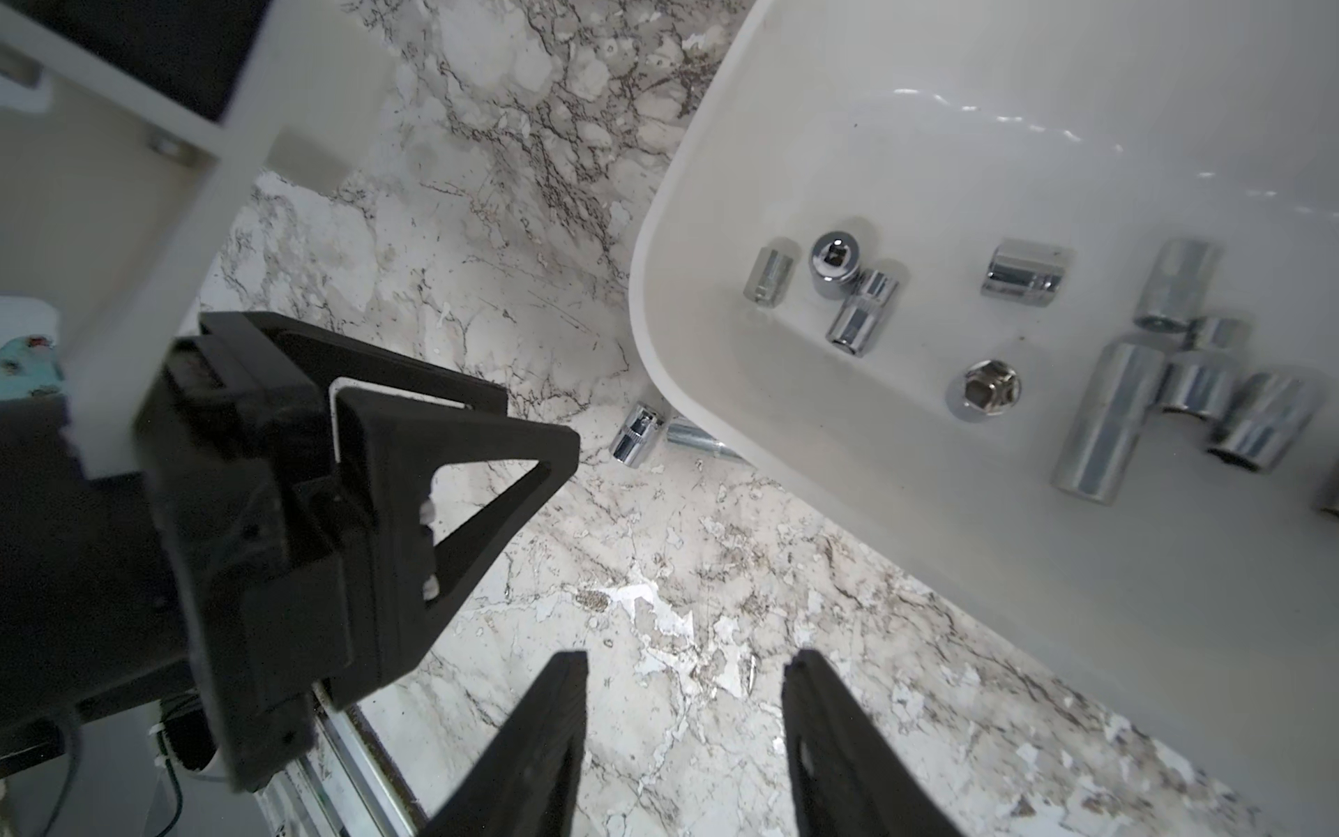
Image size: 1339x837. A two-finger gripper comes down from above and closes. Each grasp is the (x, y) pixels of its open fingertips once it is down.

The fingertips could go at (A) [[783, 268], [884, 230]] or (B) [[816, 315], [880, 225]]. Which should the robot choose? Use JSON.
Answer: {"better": "B", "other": "blocked"}

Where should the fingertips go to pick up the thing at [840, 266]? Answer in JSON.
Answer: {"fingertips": [[801, 333], [893, 204]]}

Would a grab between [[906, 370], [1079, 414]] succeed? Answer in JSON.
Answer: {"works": false, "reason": "blocked"}

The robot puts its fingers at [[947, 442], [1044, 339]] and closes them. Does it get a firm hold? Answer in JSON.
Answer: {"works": true}

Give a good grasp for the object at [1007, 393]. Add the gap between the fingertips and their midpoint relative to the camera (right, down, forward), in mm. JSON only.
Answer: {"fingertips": [[953, 462], [1025, 313]], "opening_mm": 55, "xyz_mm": [115, -9, 170]}

